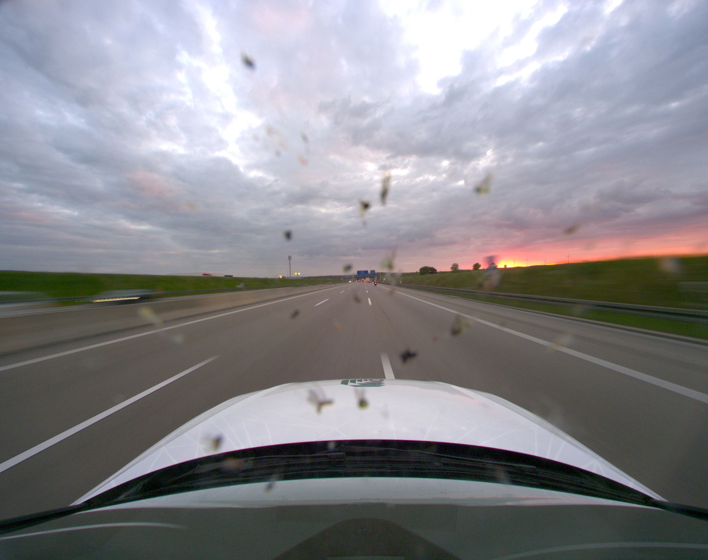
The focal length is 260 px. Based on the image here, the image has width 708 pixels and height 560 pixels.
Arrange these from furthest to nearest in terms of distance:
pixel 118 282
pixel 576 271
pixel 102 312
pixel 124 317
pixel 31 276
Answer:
1. pixel 118 282
2. pixel 31 276
3. pixel 576 271
4. pixel 124 317
5. pixel 102 312

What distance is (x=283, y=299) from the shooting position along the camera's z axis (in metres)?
23.8

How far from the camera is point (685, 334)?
6.72 m

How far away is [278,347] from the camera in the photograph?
6196mm

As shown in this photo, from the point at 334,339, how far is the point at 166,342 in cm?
437

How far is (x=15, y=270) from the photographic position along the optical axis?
2650cm

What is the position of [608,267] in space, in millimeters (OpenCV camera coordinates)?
(12493, -555, 13245)

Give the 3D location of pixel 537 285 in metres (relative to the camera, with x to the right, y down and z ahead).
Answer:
(11.03, 0.40, 16.40)

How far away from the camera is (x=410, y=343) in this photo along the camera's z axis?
631cm

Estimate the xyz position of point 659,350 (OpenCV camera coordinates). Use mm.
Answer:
(6197, 1457, 5459)

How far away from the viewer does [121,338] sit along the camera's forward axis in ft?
24.6

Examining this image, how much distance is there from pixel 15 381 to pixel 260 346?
12.3 feet

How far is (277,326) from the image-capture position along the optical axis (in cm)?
912

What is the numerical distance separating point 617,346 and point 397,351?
483 centimetres

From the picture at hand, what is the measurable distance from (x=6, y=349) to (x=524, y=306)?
58.8 feet

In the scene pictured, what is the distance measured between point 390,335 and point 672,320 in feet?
23.9

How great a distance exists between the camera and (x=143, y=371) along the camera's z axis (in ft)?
15.3

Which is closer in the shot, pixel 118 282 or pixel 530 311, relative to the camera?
pixel 530 311

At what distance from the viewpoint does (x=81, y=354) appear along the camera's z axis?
5877 millimetres

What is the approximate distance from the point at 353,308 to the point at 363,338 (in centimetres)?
745

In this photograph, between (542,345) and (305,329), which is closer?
(542,345)

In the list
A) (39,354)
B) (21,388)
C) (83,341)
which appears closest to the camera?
(21,388)

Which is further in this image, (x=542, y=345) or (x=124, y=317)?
(x=124, y=317)
